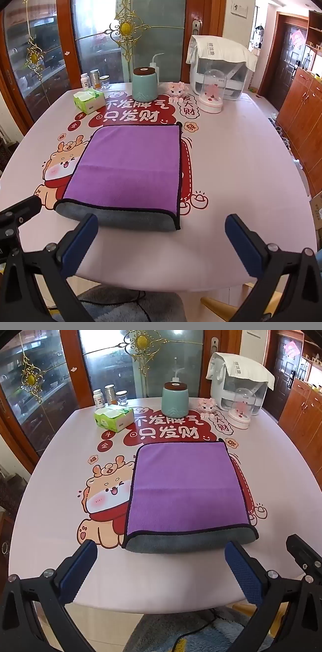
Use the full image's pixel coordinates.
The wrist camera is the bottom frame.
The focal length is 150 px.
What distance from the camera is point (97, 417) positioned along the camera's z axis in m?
0.513

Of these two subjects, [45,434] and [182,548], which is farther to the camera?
[45,434]

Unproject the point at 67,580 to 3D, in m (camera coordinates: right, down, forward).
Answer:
(-0.052, 0.049, 0.062)

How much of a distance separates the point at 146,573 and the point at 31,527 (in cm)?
36.2

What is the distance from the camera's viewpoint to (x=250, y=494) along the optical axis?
0.364 meters

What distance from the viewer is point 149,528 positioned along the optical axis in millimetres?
316

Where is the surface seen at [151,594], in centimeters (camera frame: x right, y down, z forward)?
(-1.8, 19.9, 24.5)

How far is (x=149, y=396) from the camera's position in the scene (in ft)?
2.496

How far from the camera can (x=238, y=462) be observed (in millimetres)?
430

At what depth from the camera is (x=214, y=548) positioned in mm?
284

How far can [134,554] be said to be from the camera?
0.290 m

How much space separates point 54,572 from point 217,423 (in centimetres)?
65.6

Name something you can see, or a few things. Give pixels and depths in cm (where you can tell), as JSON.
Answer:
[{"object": "towel", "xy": [187, 488], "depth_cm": 37.2}, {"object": "glass cabinet doors", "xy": [44, 387]}, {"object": "tissue pack", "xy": [114, 418], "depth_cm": 47.4}, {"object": "cartoon deer", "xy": [105, 500], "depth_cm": 36.1}, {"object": "table", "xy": [56, 563]}, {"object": "teal canister", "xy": [175, 400], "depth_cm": 49.8}]

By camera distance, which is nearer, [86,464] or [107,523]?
[107,523]

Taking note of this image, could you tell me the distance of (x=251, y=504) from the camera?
0.347 m

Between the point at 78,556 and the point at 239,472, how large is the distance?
444 mm

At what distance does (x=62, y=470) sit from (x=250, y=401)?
743mm

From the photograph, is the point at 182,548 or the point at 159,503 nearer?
the point at 182,548
